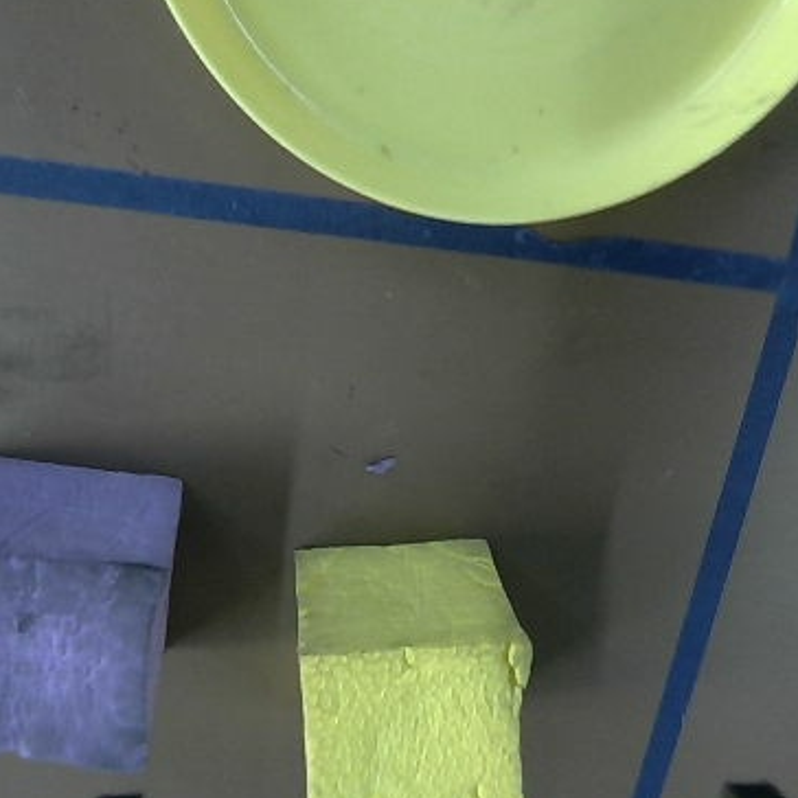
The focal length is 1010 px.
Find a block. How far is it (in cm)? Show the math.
Position in the image: (413, 641)
Opposite edges: (303, 702), (522, 690)
Size in the image = √((522 - 303)² + (702 - 690)²) = 219 px
True size ≈ 5.6 cm
Depth = focal length × true size / size in the image = 1010 × 5.6 / 219 = 25.8 cm
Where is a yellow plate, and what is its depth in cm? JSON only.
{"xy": [470, 69], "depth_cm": 26.1}
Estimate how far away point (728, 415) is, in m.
0.30
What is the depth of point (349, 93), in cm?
25.9
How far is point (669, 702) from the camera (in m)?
0.34
